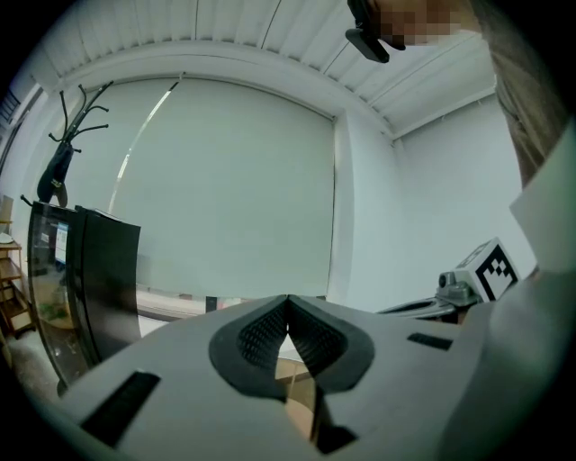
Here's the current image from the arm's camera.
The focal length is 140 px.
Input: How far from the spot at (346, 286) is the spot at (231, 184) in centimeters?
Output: roughly 109.2cm
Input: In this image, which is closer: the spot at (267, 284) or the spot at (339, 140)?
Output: the spot at (267, 284)
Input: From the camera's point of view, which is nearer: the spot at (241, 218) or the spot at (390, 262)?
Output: the spot at (241, 218)
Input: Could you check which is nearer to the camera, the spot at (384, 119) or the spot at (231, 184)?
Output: the spot at (231, 184)
